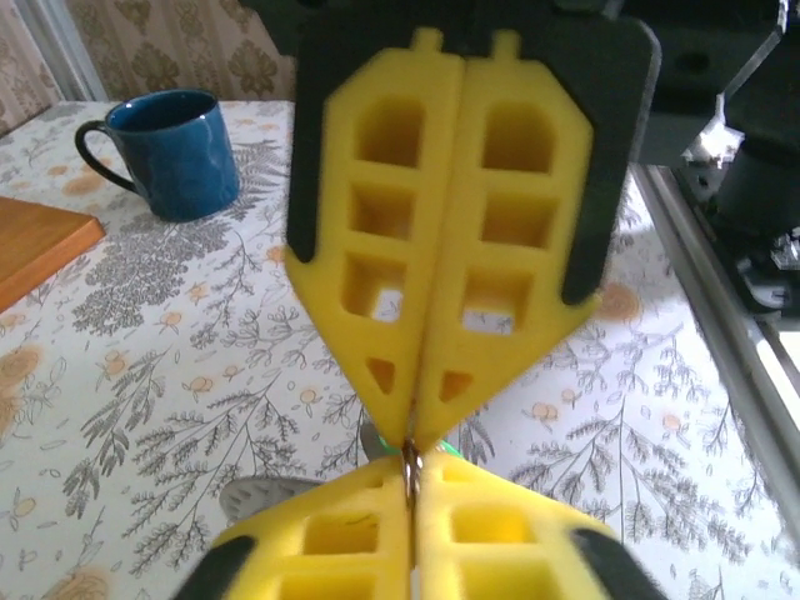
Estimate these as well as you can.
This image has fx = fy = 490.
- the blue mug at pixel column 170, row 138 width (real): 11.5 cm
